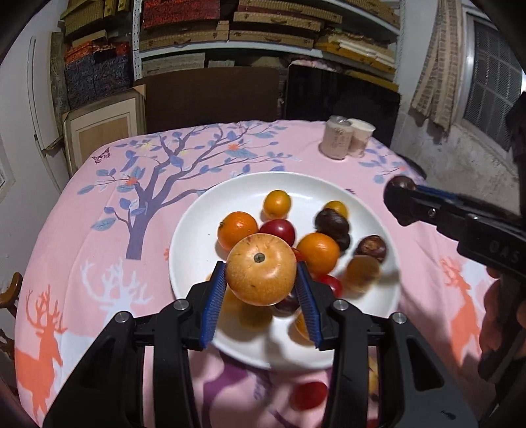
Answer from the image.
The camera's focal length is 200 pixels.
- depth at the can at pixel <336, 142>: 403mm
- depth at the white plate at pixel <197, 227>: 230mm
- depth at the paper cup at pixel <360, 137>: 409mm
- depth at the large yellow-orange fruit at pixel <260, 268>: 104mm
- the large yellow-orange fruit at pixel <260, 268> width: 40mm
